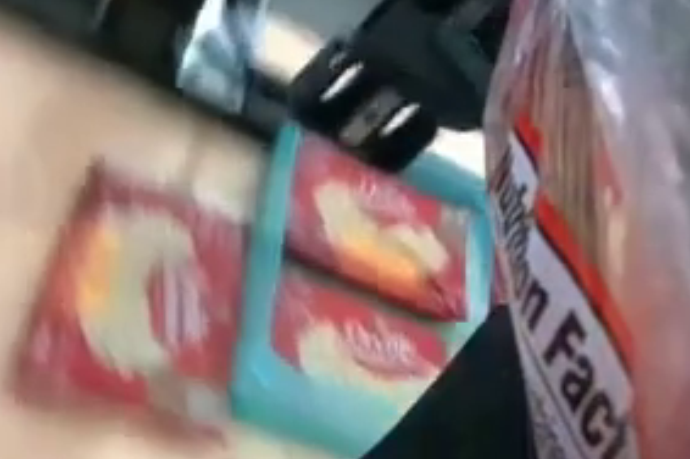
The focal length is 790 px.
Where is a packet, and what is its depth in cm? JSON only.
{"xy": [132, 333], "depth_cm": 40.9}
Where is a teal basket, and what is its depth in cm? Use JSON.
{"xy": [340, 418], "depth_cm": 46.1}
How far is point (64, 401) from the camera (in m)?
0.37
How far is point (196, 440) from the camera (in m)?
0.40
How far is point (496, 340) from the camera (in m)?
0.09
